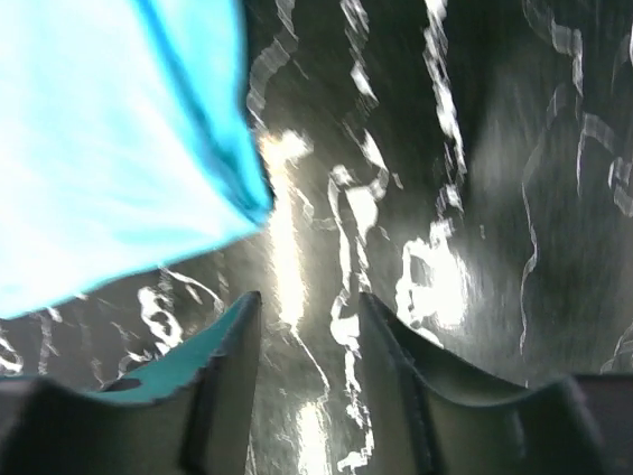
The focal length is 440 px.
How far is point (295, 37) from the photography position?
0.706 ft

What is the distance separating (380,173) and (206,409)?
17.4 centimetres

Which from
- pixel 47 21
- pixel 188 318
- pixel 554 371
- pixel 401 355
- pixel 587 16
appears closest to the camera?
pixel 401 355

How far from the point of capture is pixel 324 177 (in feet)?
0.768

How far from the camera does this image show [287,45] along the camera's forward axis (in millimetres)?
217

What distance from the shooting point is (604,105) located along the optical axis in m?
0.192

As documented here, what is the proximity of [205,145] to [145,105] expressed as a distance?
1.34 inches

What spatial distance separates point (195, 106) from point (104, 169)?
62 millimetres

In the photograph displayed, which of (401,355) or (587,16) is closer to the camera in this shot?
(401,355)

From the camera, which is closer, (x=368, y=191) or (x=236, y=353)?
(x=236, y=353)

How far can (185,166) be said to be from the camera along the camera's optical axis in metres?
0.216

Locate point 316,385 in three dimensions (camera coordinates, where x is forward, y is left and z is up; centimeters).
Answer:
(27.9, 0.0, -9.5)

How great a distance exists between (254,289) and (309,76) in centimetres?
12.6

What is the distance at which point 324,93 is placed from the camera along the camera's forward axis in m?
0.220

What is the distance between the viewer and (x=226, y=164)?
227 mm

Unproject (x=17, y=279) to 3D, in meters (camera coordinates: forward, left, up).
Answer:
(0.282, 0.196, -0.027)

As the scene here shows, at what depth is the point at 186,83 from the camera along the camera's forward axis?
0.696ft

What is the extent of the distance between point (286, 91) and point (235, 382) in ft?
0.547

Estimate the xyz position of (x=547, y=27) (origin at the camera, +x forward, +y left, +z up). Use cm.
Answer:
(18.8, -9.9, 9.0)

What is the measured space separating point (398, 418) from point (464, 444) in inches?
1.17

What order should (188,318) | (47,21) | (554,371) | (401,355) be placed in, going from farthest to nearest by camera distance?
(188,318) → (554,371) → (47,21) → (401,355)

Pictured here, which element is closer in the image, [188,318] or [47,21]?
[47,21]

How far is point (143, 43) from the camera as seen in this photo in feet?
0.666
